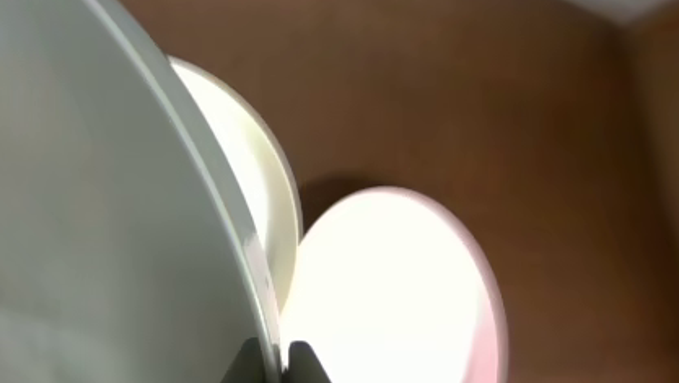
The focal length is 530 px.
Could you figure out which of point (370, 259) and point (479, 119) is farther away?
=> point (479, 119)
Could you figure out which of point (526, 28) and point (609, 36) is farther away?
=> point (609, 36)
Could you figure out which of point (458, 52) and point (595, 51) is farther away?
=> point (595, 51)
What is the distance between the camera and point (533, 108)?
=> 21.9 in
Can you measure point (370, 259) to point (595, 51)?
=> 18.2 in
